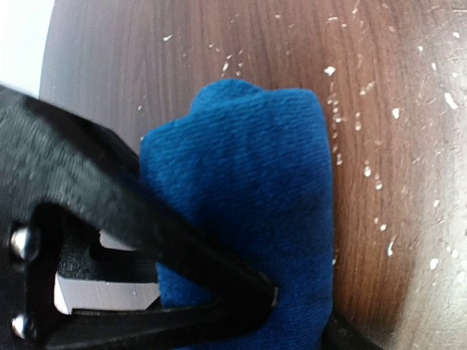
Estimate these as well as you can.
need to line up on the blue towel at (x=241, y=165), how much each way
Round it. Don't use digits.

zero centimetres to the left; seven centimetres up

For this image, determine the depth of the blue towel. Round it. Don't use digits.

six centimetres

